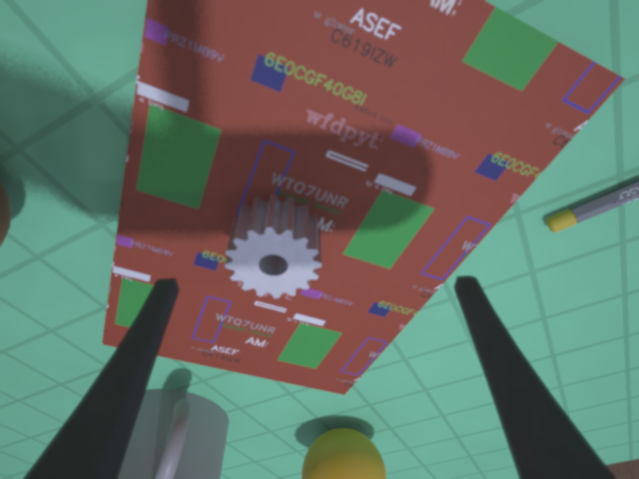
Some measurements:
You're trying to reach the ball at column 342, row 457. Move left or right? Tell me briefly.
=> Confirmed: right.
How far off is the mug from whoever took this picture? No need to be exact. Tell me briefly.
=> Maybe 0.27 m.
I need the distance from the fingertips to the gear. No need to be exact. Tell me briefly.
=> Roughly 0.04 m.
